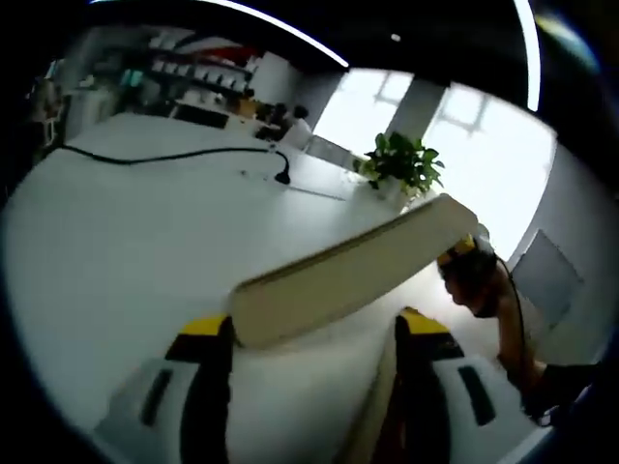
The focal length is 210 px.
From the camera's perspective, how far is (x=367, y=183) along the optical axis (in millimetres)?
1181

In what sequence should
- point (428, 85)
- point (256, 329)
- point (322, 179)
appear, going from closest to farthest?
point (256, 329), point (322, 179), point (428, 85)

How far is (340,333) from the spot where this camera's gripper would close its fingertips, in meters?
0.054

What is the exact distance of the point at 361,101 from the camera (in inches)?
125.17

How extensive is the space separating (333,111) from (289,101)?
163.1 cm

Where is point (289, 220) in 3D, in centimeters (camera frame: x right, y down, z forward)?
(-3.7, -1.1, 29.1)

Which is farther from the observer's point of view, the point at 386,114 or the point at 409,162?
the point at 386,114

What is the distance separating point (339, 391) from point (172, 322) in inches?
4.69

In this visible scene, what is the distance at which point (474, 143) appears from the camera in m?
1.798

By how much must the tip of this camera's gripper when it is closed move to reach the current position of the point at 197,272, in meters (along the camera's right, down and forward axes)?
(-0.092, -0.016, 0.015)

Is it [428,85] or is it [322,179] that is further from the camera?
[428,85]

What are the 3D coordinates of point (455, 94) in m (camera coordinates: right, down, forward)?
(2.000, -1.923, 1.876)

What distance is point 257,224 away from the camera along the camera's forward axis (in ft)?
0.799

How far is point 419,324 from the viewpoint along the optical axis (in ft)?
0.295

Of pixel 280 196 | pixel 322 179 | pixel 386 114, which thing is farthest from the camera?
pixel 386 114

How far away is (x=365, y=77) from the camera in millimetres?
3090

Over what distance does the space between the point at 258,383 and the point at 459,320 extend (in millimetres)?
330

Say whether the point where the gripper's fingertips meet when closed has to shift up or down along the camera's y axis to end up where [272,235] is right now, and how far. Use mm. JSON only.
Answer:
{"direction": "up", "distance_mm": 42}

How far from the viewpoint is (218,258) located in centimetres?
16.3

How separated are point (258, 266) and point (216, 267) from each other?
1.63 inches

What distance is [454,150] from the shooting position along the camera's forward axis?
2032mm

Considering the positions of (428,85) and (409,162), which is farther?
(428,85)

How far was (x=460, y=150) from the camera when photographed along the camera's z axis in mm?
1961

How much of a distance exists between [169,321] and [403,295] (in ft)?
0.889

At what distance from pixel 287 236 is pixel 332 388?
0.183 m

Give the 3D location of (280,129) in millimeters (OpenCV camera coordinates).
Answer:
(-534, -1545, 2839)

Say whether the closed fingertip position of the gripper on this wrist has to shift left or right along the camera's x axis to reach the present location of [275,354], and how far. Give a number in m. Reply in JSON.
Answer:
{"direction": "left", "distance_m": 0.024}
